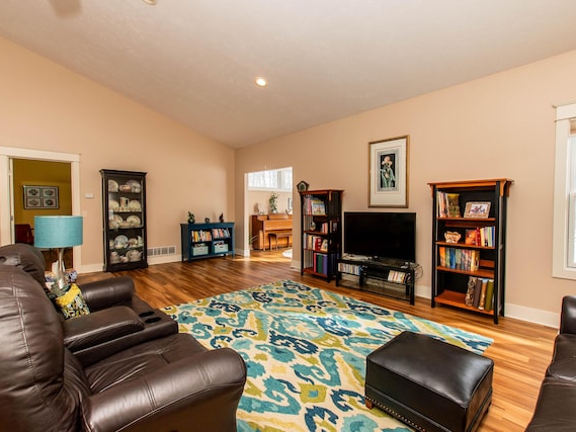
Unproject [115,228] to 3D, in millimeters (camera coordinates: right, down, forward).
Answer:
(-3271, 232, 5754)

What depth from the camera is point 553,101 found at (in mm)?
2837

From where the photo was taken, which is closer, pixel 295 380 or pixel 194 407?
pixel 194 407

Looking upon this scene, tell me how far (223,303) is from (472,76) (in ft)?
13.3

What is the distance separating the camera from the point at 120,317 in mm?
1859

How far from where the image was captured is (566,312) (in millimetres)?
1920

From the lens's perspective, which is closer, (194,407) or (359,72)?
(194,407)

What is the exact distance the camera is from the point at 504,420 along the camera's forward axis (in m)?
1.70

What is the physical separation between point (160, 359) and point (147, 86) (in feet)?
16.1

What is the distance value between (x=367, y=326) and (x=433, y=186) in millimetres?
1810

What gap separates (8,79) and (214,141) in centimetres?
353

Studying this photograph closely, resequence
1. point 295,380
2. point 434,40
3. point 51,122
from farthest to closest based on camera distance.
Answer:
point 51,122 > point 434,40 > point 295,380

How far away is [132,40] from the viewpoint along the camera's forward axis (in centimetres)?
391

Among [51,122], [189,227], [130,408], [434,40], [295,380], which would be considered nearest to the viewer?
[130,408]

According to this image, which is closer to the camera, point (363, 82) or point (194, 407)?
point (194, 407)

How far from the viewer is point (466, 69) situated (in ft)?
10.4

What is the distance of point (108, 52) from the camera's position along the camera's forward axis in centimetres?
437

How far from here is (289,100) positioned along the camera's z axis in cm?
458

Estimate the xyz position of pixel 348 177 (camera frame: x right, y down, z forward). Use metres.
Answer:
(1.01, -0.64, 4.80)

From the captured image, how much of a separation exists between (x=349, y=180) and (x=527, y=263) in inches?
102

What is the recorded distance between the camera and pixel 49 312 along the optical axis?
1.05 meters

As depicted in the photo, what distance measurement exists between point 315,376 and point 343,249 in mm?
2830

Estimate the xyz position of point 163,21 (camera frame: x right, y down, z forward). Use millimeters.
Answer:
(-1412, -2215, 3412)
